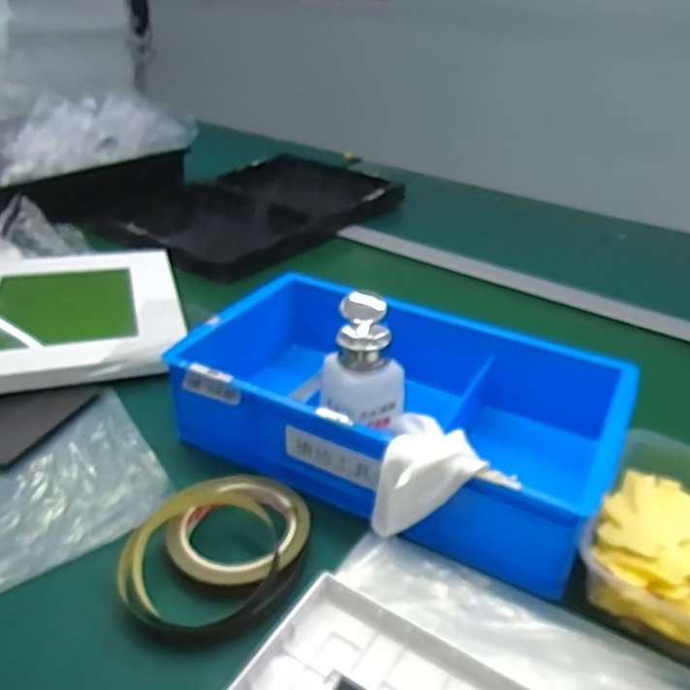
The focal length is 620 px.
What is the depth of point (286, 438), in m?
0.50
